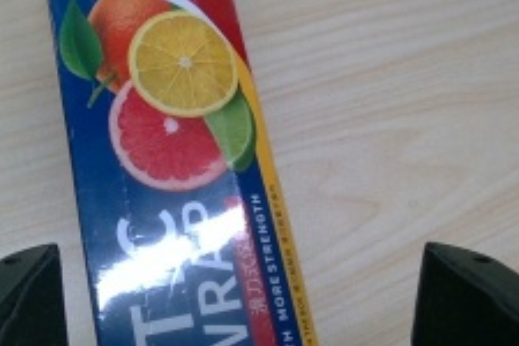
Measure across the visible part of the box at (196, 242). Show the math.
True span ~ 4.9 cm
Edges: (86, 259), (289, 228)
Apparent span = sqrt((289 - 86)**2 + (259 - 228)**2) = 205 px
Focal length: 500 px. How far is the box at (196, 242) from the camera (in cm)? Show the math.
Depth = focal length * true span / apparent span = 500 * 4.9 / 205 = 12.0 cm
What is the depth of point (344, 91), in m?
0.20
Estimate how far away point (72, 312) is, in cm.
16.4
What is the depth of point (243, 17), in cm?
20.2
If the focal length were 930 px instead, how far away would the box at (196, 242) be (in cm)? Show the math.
Depth = focal length * true span / apparent span = 930 * 4.9 / 205 = 22.2 cm
